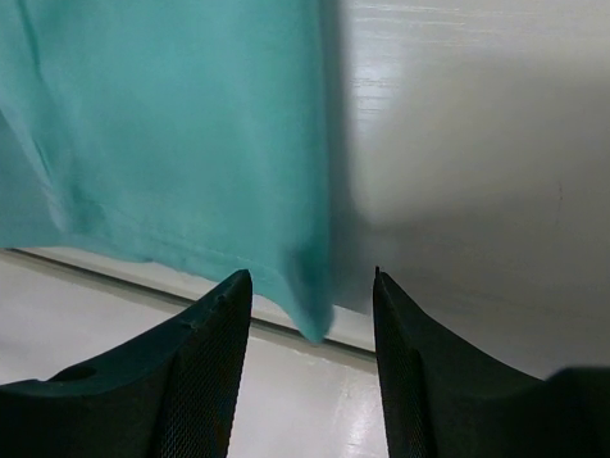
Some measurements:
Q1. Can you see the teal cloth? Yes or no?
A1. yes

Q2. How far away does pixel (210,245) sit from the point where this was shot in cm?
A2. 18.3 cm

